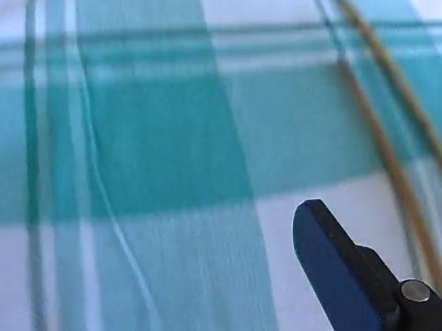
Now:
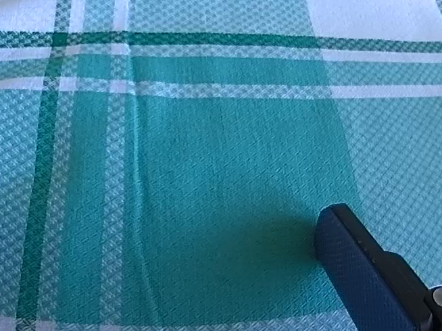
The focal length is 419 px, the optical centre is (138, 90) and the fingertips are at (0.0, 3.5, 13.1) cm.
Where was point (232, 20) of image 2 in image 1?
[147, 21]
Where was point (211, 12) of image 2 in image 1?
[132, 15]
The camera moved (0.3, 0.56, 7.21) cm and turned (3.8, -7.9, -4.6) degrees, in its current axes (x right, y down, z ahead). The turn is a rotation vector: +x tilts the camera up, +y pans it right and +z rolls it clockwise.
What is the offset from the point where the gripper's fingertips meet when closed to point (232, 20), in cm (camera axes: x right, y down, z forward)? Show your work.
Match in image 1: (147, 21)
Lens distortion: small
Without the rotation = (147, 21) rotated by (-3.8, 7.9, 4.6) degrees = (209, 52)
Parallax in y = 52 − 20 = 32 px
Pixels from centre = 52 − 90 = -38 px
Depth = (focal length × move down − pixels from centre × move ahead) ÷ parallax = (419 × 0.56 − (-38) × 7.21) ÷ 32 = (234.64 − (-273.98)) ÷ 32 = 508.62 ÷ 32 = 15.9 cm
Right of the camera = (x − centre x) × depth ÷ focal length = (232 − 138) × 15.9 ÷ 419 = 3.6 cm
Down from the camera = (y − centre y) × depth ÷ focal length = (20 − 90) × 15.9 ÷ 419 = -2.7 cm
From the fingertips = (right, down, depth) − fingertips = (3.6, -2.7, 15.9) − (0.0, 3.5, 13.1) = (3.6, -6.2, 2.8) cm
Between the fingers? no
